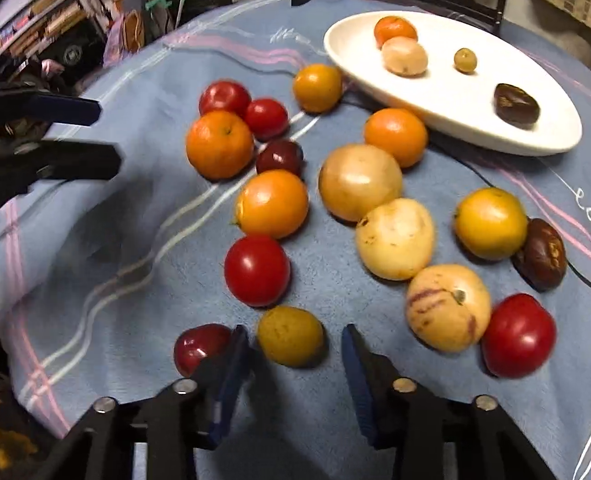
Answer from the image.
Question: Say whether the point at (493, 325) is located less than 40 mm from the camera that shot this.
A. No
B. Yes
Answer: A

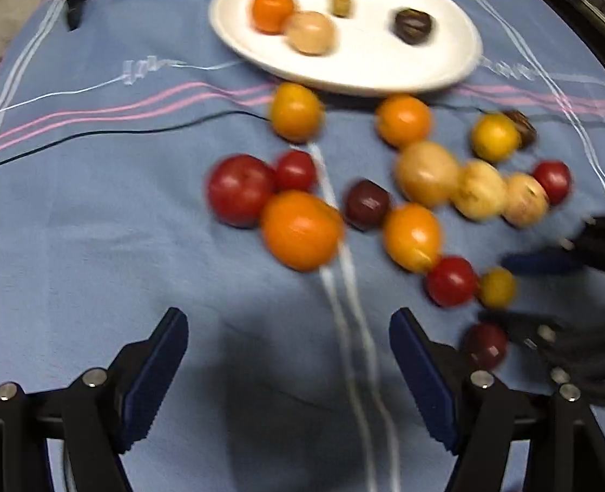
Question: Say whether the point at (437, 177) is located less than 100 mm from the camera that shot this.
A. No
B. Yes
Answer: A

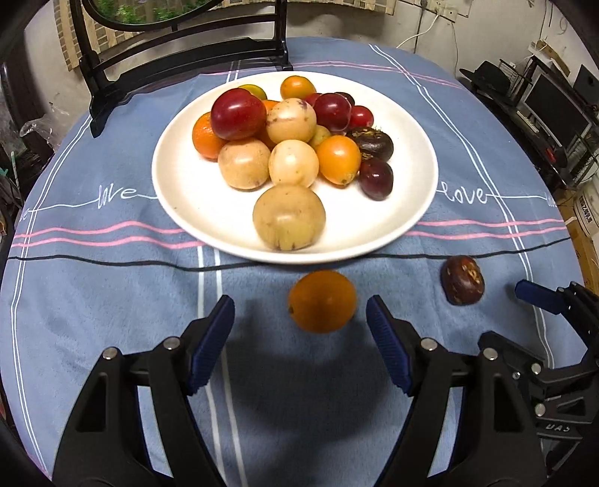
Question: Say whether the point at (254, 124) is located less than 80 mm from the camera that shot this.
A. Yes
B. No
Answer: B

